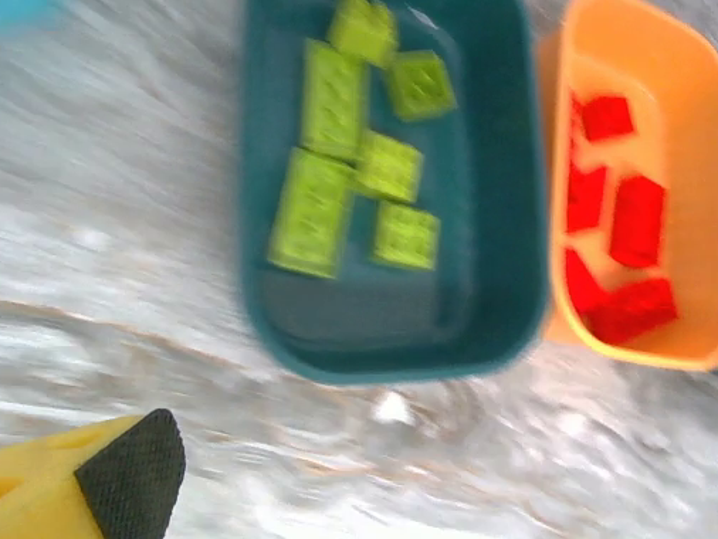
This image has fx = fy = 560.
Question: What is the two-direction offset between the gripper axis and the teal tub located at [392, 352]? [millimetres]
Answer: 31 millimetres to the left, 124 millimetres down

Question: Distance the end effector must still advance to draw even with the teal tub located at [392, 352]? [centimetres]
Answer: 19 centimetres

